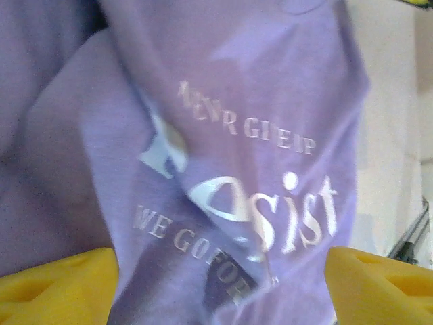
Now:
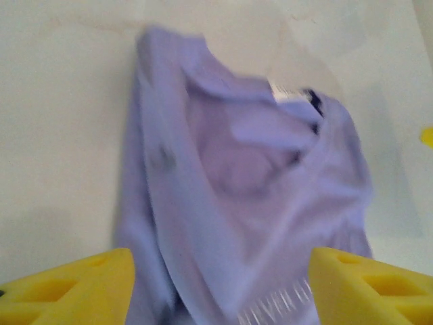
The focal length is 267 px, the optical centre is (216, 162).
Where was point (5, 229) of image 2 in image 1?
out of view
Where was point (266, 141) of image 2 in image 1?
out of view
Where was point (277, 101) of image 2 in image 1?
out of view
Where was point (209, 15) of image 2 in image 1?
out of view
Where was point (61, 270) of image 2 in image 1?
on the gripper
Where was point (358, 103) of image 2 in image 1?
out of view
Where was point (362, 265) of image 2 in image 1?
on the gripper
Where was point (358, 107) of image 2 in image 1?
out of view
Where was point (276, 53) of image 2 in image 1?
out of view
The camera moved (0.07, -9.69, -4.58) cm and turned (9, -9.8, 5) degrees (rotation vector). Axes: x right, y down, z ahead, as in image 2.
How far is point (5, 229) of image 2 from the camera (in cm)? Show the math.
Same point in image 1: out of view, so can't triangulate
Depth by eye ~ 13.3 cm
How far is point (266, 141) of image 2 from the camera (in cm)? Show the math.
Same point in image 1: out of view, so can't triangulate
Depth by eye ~ 21.7 cm
